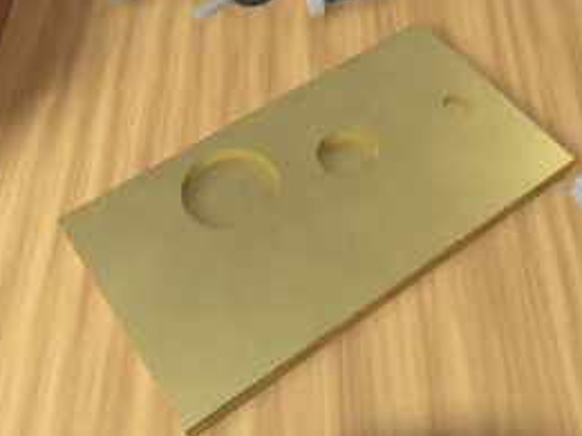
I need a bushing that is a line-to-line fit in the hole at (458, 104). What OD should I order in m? 0.01 m
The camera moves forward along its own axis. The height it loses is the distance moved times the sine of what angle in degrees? 59°
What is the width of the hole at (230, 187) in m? 0.03 m
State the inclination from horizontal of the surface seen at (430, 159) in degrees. 0°
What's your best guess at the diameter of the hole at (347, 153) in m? 0.02 m
